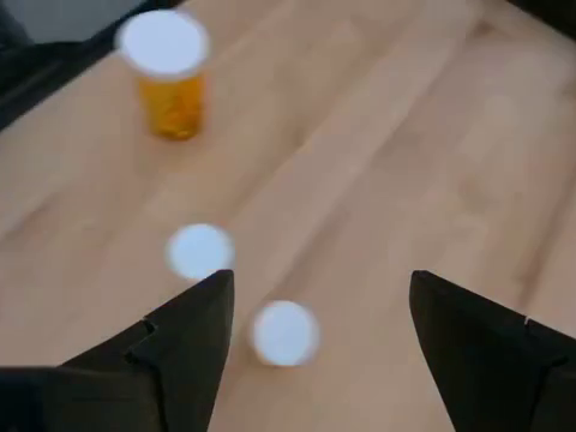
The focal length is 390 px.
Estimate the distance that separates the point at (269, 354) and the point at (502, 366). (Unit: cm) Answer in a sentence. The Euclidean distance from the point at (269, 354) to the point at (502, 366) measures 10.4 cm.
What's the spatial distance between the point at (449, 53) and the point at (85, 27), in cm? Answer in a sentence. The segment joining the point at (449, 53) and the point at (85, 27) has a length of 28.9 cm.
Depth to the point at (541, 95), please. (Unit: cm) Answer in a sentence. The distance between the camera and the point at (541, 95) comes out to 32.5 cm.
